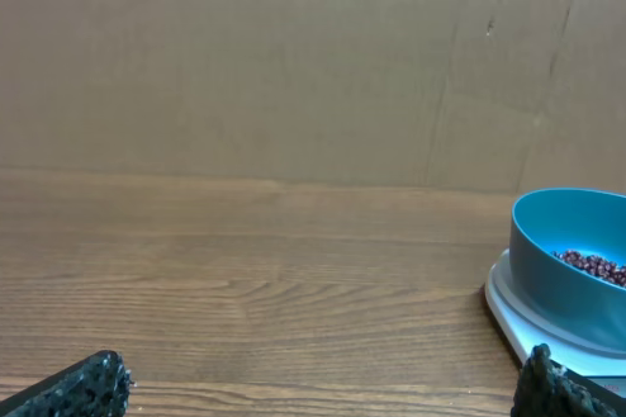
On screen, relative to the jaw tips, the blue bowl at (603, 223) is higher.
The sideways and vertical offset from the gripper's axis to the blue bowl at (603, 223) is 25.8 cm right and 9.1 cm down.
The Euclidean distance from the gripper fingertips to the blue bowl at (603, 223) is 38.8 cm.
